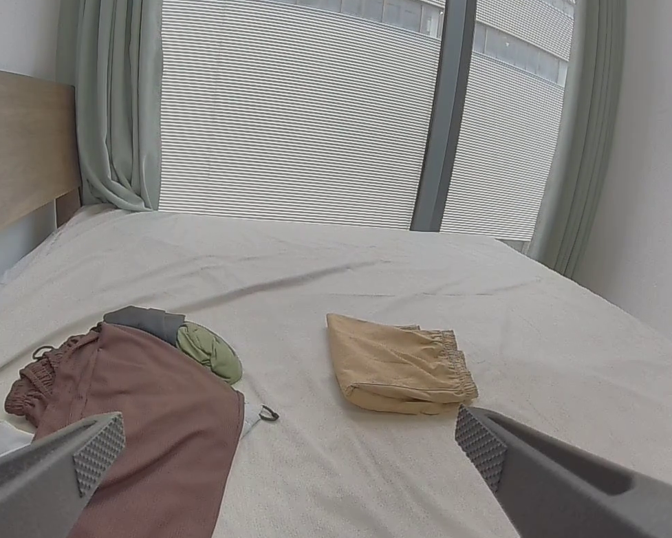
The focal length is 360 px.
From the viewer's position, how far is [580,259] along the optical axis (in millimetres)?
2114

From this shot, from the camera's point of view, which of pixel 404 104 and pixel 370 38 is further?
pixel 404 104

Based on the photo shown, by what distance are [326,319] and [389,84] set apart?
131.8 cm

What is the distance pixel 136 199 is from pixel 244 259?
1.995 feet

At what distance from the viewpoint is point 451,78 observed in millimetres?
1566

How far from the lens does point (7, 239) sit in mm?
673

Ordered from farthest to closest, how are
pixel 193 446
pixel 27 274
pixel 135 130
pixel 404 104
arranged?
pixel 404 104
pixel 135 130
pixel 27 274
pixel 193 446

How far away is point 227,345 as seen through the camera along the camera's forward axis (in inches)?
22.89

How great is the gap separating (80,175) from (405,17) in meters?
1.61

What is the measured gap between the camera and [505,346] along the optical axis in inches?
31.03

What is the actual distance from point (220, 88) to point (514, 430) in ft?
5.05

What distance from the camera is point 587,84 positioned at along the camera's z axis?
5.431 feet

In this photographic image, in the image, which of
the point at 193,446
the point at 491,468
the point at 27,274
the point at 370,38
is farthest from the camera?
the point at 370,38

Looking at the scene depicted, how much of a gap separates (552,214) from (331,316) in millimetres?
1758

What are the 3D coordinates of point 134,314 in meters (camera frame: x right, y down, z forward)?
(-0.341, 0.082, 0.549)

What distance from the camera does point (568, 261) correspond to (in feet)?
6.83

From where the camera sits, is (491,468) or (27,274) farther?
(27,274)

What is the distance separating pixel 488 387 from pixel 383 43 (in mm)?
1521

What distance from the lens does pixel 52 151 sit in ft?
2.89

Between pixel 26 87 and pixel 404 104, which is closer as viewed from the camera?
pixel 26 87

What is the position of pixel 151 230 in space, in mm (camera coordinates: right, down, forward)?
(-608, -122, 1078)

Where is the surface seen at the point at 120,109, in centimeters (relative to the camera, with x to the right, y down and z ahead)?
(-76.6, -57.0, 105.6)

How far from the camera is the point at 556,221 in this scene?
192.5cm
